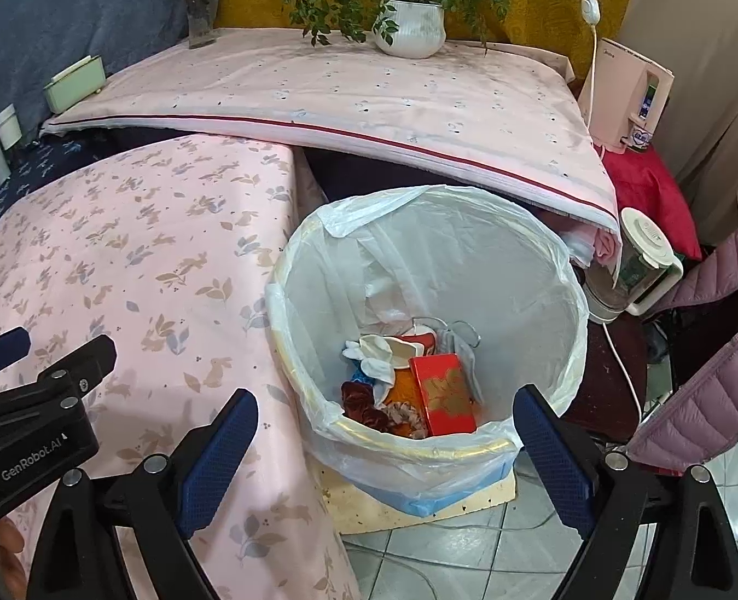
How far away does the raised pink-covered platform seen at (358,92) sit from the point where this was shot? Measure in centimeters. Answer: 44.4 cm
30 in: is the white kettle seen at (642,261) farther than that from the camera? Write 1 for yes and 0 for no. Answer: 0
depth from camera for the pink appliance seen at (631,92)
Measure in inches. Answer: 17.0 in
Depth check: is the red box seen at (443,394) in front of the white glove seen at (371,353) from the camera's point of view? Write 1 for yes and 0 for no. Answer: 1
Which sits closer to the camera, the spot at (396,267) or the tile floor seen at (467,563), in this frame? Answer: the spot at (396,267)
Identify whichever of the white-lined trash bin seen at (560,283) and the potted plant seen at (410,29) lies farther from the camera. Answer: the potted plant
